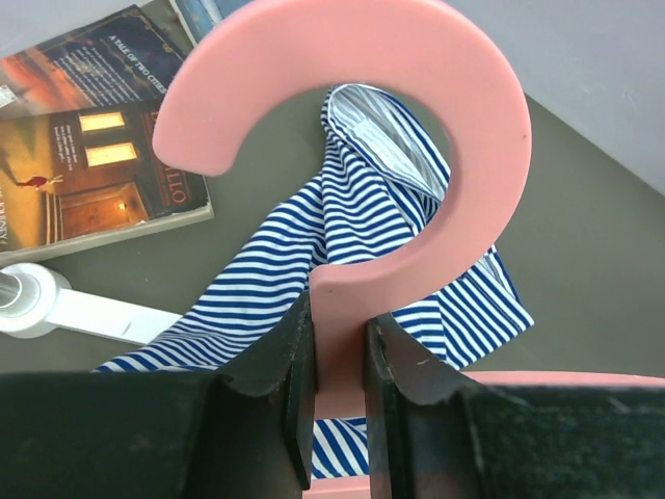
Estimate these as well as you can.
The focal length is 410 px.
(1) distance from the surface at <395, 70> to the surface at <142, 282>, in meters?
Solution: 0.349 m
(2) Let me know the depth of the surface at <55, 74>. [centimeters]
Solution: 40.7 cm
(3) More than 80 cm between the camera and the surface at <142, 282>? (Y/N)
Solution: N
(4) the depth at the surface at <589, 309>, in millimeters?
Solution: 404 mm
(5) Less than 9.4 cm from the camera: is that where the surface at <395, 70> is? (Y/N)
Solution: Y
